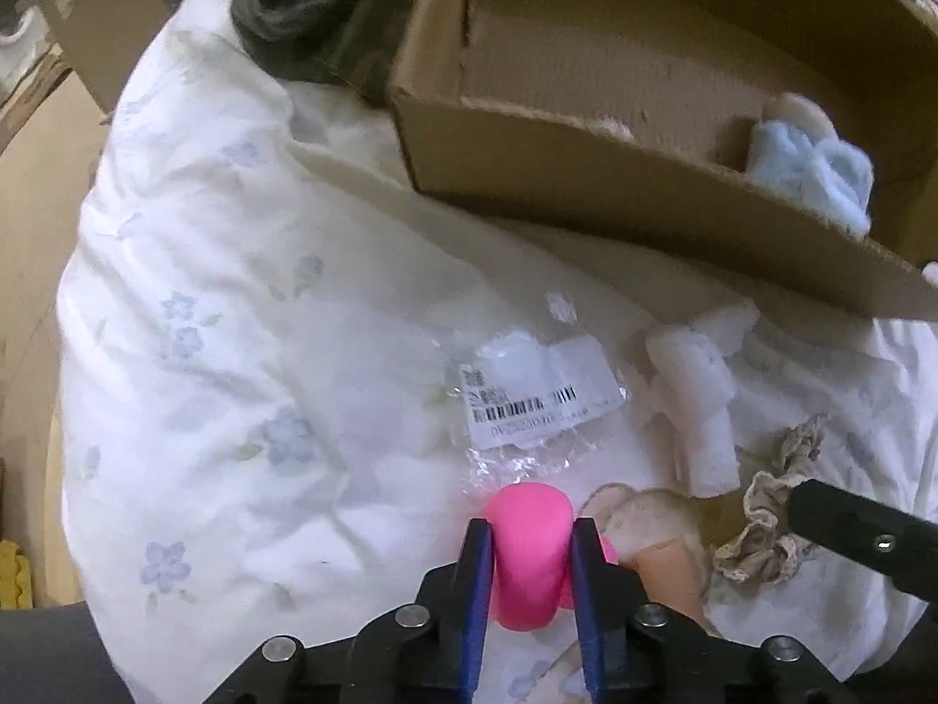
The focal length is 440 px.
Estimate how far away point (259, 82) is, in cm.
14.8
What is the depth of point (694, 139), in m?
0.185
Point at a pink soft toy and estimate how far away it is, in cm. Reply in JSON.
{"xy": [532, 559], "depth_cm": 11.3}
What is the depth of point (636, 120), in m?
0.180
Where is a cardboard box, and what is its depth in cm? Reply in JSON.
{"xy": [679, 192], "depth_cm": 11.1}
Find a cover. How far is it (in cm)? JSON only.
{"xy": [233, 357], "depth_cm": 13.9}
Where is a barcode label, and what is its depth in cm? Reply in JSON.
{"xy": [528, 404], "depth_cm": 14.9}
